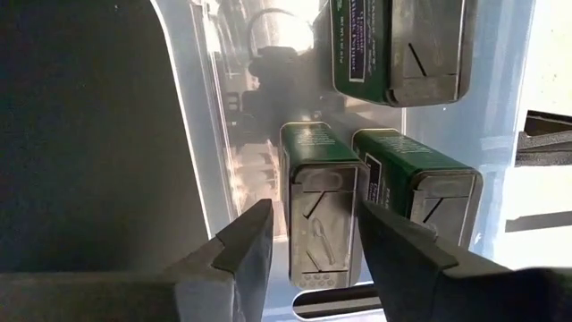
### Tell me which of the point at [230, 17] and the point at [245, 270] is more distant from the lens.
point at [230, 17]

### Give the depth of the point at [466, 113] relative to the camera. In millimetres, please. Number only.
184

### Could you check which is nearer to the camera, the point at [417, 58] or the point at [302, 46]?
point at [417, 58]

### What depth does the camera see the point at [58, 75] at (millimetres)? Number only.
160

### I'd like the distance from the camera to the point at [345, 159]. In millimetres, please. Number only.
111

